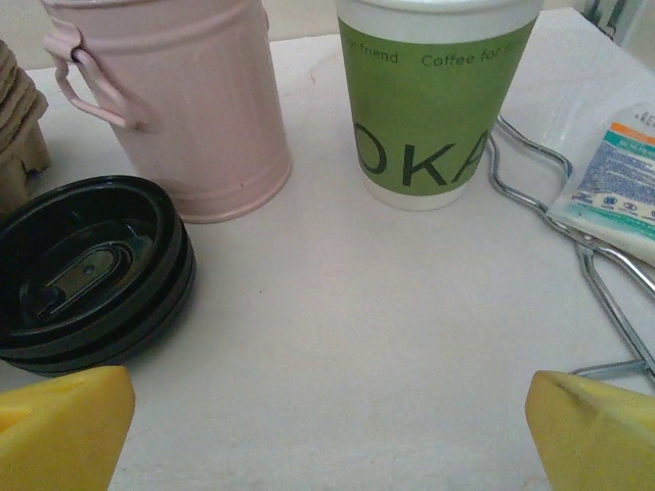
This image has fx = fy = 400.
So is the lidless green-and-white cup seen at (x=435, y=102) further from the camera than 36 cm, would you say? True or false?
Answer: false
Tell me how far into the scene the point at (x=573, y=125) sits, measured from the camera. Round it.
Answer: 25 cm
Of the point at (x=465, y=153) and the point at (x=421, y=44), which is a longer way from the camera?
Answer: the point at (x=465, y=153)
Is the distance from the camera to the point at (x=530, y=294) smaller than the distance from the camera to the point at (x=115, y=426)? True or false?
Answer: false
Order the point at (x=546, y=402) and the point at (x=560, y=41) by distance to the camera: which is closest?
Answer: the point at (x=546, y=402)
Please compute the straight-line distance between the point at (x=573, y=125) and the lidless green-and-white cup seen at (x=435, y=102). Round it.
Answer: 15 cm
